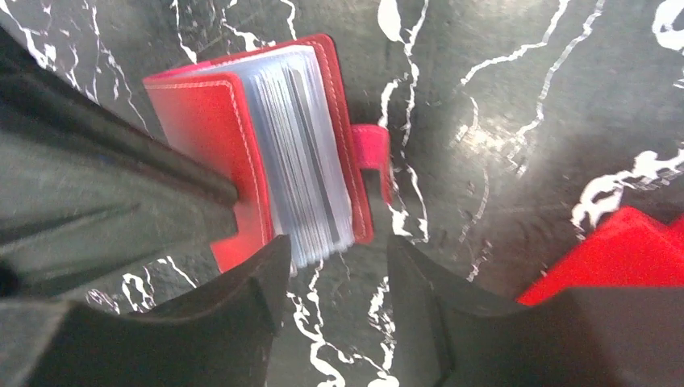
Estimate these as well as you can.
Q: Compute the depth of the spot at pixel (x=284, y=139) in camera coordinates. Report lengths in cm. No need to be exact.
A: Around 14 centimeters.
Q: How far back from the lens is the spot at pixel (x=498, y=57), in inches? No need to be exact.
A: It's about 5 inches away.
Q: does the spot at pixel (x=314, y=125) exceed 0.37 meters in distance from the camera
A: No
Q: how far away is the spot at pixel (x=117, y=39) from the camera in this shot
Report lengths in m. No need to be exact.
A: Depth: 0.16 meters.
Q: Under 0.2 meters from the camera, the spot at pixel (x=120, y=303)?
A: No
